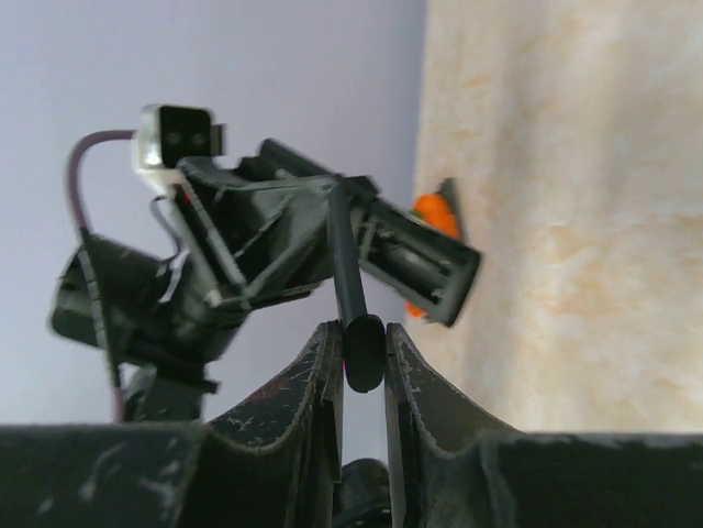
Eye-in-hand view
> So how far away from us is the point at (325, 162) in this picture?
Somewhere near 673mm.
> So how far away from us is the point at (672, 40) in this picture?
Somewhere near 251mm.
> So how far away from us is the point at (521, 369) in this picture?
Somewhere near 398mm.
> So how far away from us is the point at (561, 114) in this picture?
Somewhere near 344mm.
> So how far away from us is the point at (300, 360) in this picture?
Somewhere near 109mm.
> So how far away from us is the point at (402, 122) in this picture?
Somewhere near 681mm.
